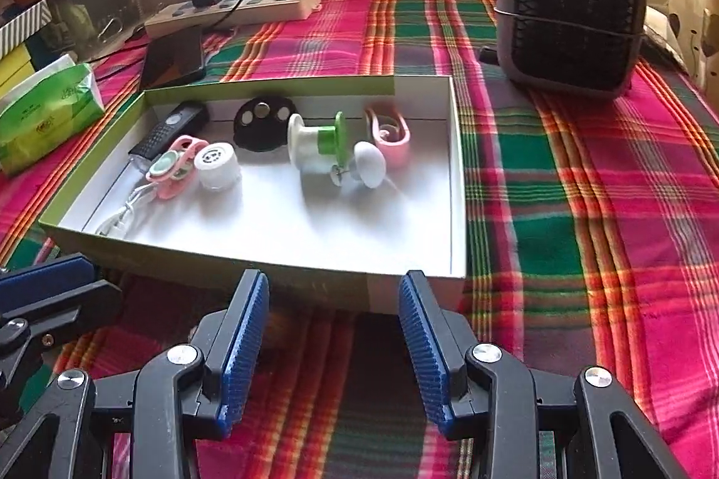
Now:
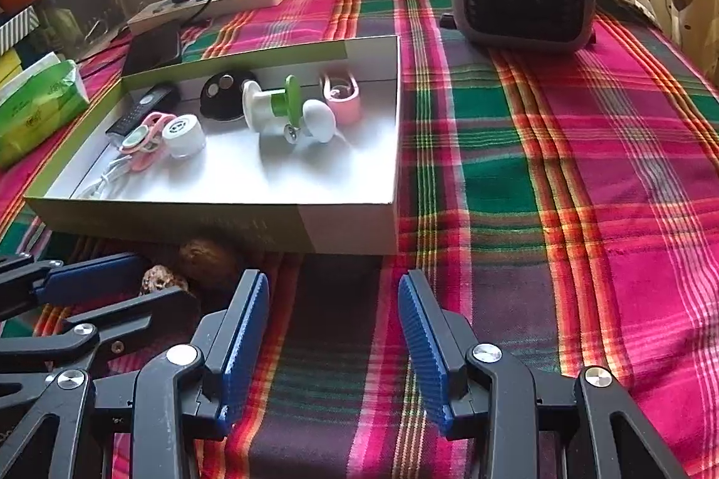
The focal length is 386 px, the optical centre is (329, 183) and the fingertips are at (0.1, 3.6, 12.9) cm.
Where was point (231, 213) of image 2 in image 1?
[289, 274]
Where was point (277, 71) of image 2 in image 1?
[318, 101]
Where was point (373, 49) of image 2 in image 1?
[423, 88]
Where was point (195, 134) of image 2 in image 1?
[230, 166]
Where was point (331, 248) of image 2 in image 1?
[387, 308]
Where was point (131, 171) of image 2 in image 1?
[158, 199]
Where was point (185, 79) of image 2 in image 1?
[215, 100]
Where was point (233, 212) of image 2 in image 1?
[292, 273]
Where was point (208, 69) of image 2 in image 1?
[241, 91]
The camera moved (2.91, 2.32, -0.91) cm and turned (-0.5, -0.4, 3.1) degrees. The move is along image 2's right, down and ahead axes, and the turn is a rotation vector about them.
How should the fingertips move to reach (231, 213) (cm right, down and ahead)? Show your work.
In image 1: (289, 274)
Lens distortion: small
Without the rotation = (289, 274) rotated by (0.5, 0.4, -3.1) degrees = (297, 272)
Parallax in x = 297 − 231 = 66 px
Pixels from centre = 297 − 329 = -32 px
Depth = (focal length × move right − pixels from centre × move ahead) / parallax = (386 × 2.91 − (-32) × (-0.91)) / 66 = (1123.26 − 29.12) / 66 = 1094.14 / 66 = 16.6 cm
Right of the camera = (x − centre x) × depth / focal length = (231 − 329) × 16.6 / 386 = -4.2 cm
Down from the camera = (y − centre y) × depth / focal length = (213 − 183) × 16.6 / 386 = 1.3 cm
From the fingertips = (right, down, depth) − fingertips = (-4.2, 1.3, 16.6) − (0.1, 3.6, 12.9) = (-4.3, -2.3, 3.7) cm
Is that point where the fingertips would close? no
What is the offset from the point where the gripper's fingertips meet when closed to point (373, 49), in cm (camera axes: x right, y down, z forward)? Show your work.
In image 1: (423, 88)
Lens distortion: small
Without the rotation = (423, 88) rotated by (0.5, 0.4, -3.1) degrees = (421, 79)
Parallax in x = 421 − 373 = 48 px
Pixels from centre = 421 − 329 = 92 px
Depth = (focal length × move right − pixels from centre × move ahead) / parallax = (386 × 2.91 − 92 × (-0.91)) / 48 = (1123.26 − (-83.72)) / 48 = 1206.98 / 48 = 25.1 cm
Right of the camera ≈ 3.0 cm
Down from the camera ≈ -9.1 cm
From the fingertips = (right, down, depth) − fingertips = (3.0, -9.1, 25.1) − (0.1, 3.6, 12.9) = (2.9, -12.7, 12.2) cm
Is that point where the fingertips would close? no
